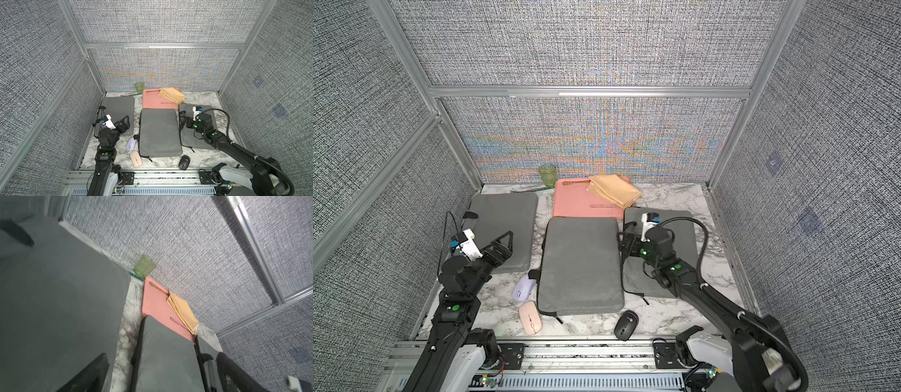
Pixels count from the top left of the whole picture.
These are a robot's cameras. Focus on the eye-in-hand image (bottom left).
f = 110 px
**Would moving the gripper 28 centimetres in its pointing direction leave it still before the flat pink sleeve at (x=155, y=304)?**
Yes.

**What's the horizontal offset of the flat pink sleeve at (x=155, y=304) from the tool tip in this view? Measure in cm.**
Left 1.0 centimetres.

